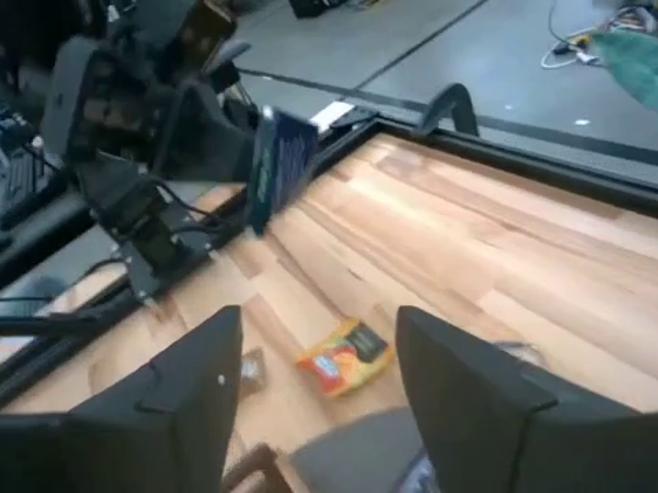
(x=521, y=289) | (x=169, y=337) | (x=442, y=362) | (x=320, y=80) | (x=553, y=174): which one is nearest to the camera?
(x=442, y=362)

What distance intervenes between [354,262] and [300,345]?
0.372 ft

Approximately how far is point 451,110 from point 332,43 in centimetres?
361.0

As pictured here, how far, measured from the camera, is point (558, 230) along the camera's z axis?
0.422 m

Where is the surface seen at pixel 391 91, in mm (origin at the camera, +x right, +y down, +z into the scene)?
(371, -946, 2757)

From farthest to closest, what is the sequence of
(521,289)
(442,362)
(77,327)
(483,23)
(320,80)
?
1. (320,80)
2. (483,23)
3. (77,327)
4. (521,289)
5. (442,362)

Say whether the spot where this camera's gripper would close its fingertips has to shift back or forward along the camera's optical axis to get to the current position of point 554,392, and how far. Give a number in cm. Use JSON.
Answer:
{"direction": "back", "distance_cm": 4.2}

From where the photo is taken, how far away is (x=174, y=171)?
0.243 m

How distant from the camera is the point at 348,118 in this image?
2.310 ft

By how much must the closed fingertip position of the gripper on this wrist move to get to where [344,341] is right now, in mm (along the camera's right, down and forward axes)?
(15, 69, 306)

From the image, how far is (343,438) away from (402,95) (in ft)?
8.464

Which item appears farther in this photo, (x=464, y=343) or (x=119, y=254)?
(x=119, y=254)

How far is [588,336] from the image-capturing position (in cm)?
34.2

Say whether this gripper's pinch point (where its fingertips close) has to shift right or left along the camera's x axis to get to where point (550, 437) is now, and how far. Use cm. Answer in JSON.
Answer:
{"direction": "right", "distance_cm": 2.9}

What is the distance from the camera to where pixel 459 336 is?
0.089 meters

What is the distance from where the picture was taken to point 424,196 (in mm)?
531

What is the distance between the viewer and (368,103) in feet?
9.045

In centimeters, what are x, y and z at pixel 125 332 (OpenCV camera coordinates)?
(-26.8, 11.3, 55.7)

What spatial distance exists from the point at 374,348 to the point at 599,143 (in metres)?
1.735

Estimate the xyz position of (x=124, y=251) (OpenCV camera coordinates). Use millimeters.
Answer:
(-322, 8, 666)

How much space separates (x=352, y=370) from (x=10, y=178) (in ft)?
3.578

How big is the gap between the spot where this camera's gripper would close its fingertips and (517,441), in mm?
53

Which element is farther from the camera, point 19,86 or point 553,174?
point 553,174

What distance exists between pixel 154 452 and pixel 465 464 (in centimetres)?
5.5

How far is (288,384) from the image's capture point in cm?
40.5

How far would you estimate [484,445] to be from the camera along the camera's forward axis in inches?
2.88

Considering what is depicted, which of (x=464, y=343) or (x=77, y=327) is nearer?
(x=464, y=343)
